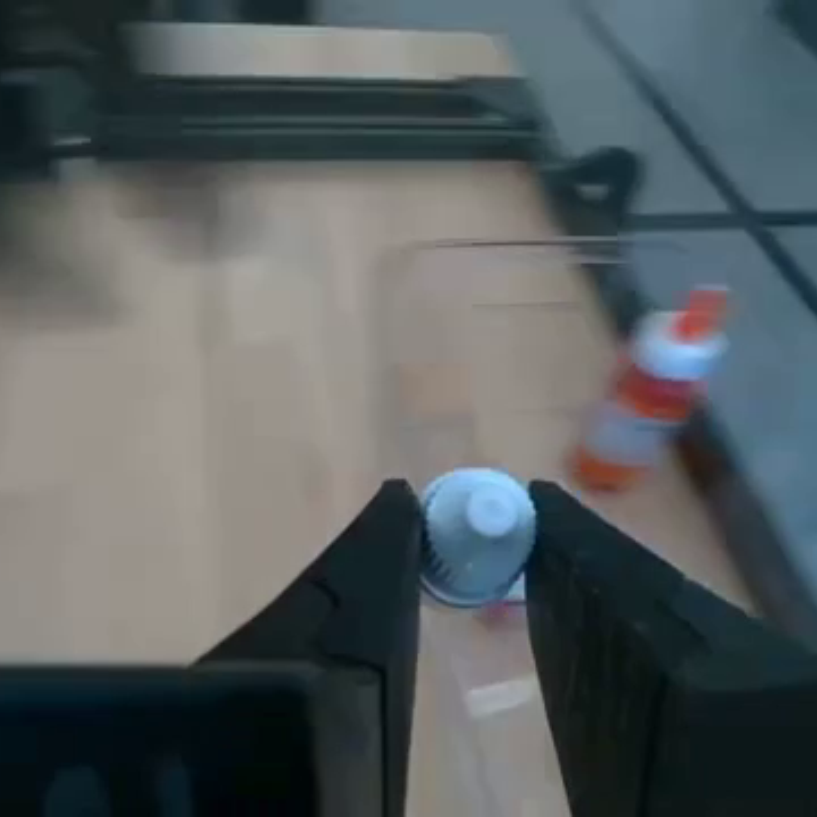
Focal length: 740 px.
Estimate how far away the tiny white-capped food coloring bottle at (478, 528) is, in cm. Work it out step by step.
Actual size ≈ 1.9 cm
Edge pixels: (478, 468), (478, 607)
Size in the image = 607 - 468 = 139 px
Distance = focal length · actual size / size in the image = 740 · 1.9 / 139 = 10.1 cm
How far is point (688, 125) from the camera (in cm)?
224.4
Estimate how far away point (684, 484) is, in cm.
36.3
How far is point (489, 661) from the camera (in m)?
0.296
